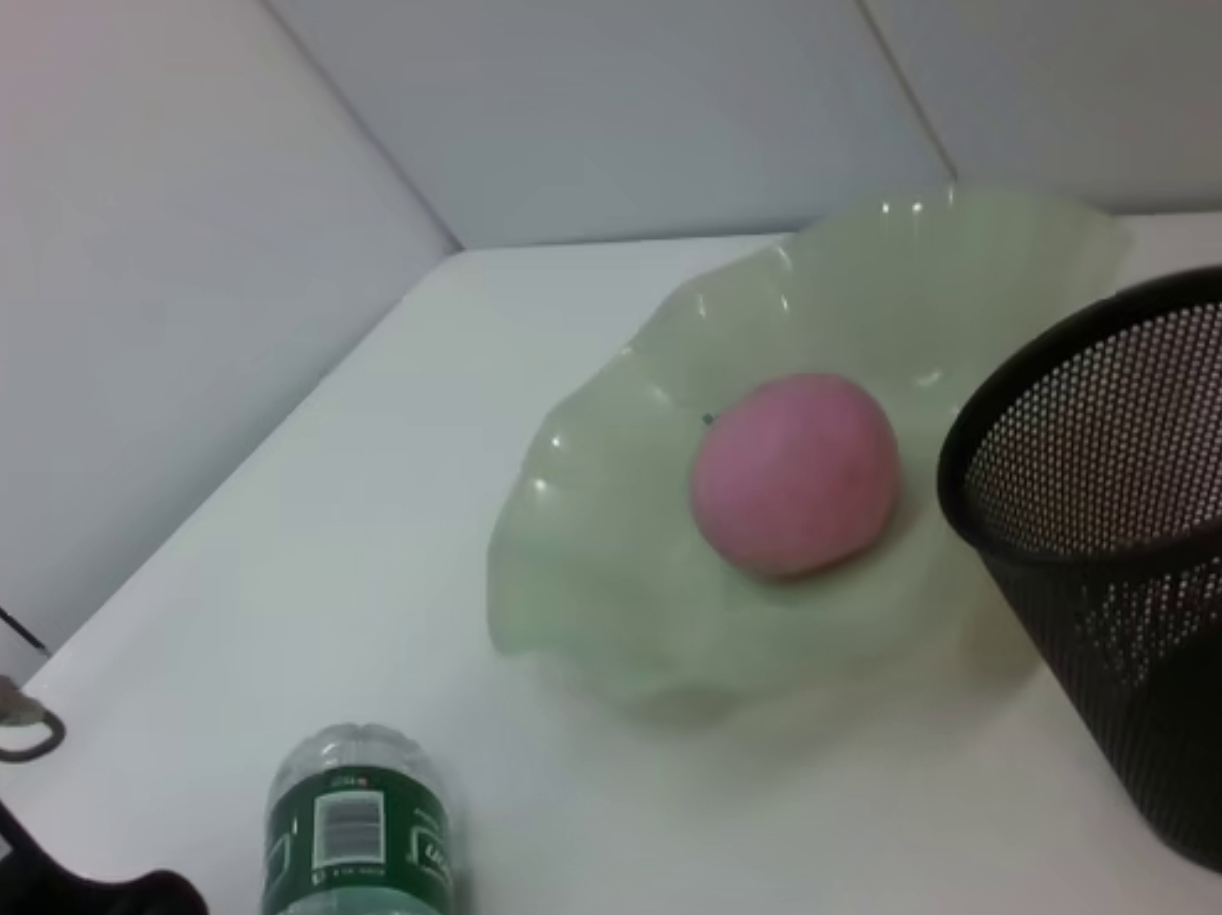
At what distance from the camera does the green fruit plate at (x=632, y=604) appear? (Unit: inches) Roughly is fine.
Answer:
It's 20 inches away.
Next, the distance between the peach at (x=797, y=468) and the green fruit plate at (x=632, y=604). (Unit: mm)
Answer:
Close to 85 millimeters.
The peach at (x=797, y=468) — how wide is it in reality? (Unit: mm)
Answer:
66 millimeters or so.
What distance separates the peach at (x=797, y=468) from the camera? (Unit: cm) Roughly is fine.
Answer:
Depth: 45 centimeters.
